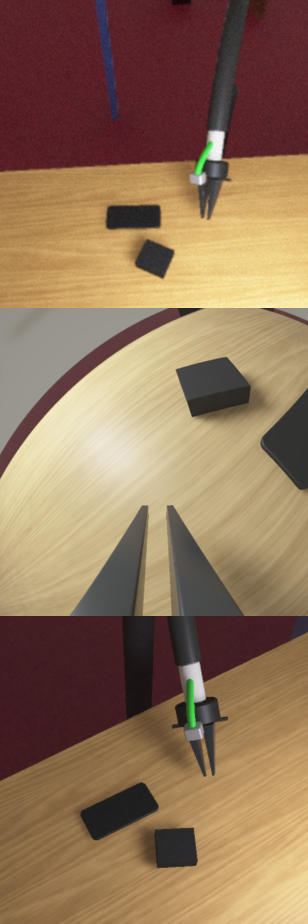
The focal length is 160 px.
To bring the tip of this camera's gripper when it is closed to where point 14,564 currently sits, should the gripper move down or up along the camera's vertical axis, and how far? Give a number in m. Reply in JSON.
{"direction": "down", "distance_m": 0.184}

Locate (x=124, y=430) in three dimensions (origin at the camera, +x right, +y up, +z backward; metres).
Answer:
(-0.041, 0.043, -0.213)

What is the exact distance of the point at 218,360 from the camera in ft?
0.55

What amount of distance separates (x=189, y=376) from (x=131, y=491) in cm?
15.2

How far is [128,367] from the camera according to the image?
286 millimetres

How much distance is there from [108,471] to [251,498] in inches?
6.38

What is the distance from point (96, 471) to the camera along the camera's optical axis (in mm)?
202

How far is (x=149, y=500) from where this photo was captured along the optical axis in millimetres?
160

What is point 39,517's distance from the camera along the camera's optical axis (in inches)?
8.42

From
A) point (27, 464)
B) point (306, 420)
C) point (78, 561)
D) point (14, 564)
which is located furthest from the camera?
point (27, 464)

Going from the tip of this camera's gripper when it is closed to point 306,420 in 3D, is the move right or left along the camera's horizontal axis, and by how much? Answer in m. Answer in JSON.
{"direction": "right", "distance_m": 0.168}

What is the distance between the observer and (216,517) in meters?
0.13

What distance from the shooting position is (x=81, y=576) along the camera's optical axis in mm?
149

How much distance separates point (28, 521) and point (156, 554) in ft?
0.84

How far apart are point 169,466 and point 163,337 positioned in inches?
12.97

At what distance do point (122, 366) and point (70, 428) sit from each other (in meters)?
0.17

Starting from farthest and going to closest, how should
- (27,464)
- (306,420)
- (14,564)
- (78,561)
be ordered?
(27,464) → (14,564) → (78,561) → (306,420)

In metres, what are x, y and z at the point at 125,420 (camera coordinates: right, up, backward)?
(-0.041, 0.060, -0.220)

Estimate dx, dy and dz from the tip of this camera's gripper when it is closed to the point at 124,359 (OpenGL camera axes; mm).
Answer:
(-71, 270, -200)

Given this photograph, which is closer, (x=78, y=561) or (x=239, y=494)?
(x=239, y=494)

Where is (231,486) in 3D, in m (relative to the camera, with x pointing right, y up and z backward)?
(0.072, -0.023, -0.136)

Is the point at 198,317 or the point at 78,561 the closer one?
the point at 78,561

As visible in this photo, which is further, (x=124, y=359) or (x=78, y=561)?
(x=124, y=359)

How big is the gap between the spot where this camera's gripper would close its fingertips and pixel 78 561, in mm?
140

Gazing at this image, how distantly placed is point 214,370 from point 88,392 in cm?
26.0

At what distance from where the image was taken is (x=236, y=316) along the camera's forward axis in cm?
26.4

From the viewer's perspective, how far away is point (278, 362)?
0.545ft
